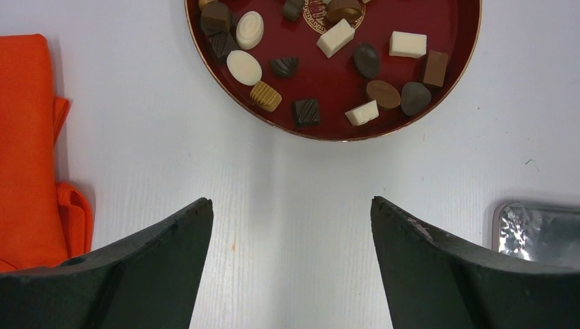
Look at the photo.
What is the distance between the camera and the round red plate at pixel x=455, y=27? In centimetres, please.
32.1 centimetres or so.
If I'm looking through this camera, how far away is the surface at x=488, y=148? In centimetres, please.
The depth is 32.1 centimetres.
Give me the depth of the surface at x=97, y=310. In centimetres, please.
Close to 6.1 centimetres.
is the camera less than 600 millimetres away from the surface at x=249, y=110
yes
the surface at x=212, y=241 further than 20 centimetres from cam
yes
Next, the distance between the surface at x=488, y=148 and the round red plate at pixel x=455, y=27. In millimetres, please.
Roughly 137 millimetres in a straight line.
